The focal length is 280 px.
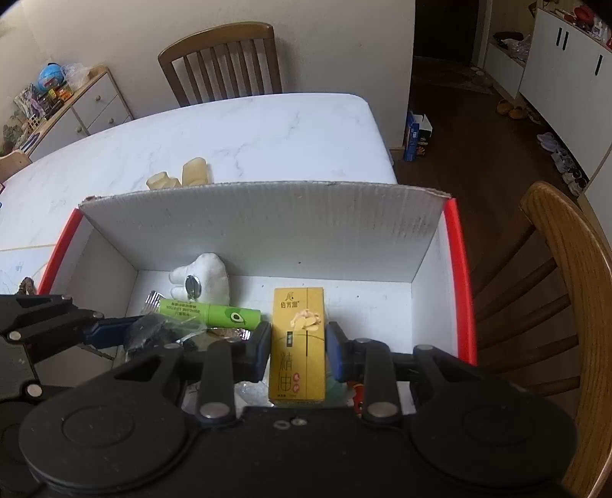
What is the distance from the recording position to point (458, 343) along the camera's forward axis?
108 millimetres

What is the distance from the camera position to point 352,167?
1.011 ft

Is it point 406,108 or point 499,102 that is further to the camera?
point 499,102

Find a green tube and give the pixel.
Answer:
[210,315]

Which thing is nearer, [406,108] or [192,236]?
[192,236]

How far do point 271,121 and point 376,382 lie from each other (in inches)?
15.23

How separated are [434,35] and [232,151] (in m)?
2.633

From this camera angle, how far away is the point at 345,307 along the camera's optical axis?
225mm

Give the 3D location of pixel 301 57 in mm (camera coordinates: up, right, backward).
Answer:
(788, 6, -899)

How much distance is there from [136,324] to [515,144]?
2.103 meters

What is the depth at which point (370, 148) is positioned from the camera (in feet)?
1.054

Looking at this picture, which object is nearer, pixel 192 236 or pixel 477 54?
pixel 192 236

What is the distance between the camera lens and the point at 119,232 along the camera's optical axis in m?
0.210

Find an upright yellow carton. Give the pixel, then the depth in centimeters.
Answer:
[298,344], 13.4 centimeters

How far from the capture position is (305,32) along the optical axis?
80.3cm

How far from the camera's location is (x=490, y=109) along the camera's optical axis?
1.572 meters

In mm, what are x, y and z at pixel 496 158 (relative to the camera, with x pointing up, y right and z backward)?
(609, 1156, -1309)

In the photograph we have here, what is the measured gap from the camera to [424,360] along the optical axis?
81 millimetres

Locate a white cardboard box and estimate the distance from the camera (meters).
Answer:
[264,226], 0.189 meters

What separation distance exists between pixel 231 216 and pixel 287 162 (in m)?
0.168
